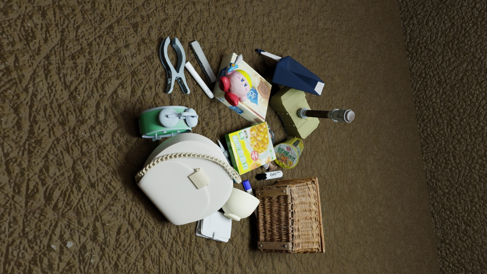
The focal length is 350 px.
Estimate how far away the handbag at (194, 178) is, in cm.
86.7
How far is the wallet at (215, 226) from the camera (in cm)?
99.6
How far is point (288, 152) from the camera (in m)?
1.226
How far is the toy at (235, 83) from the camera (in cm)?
105.8
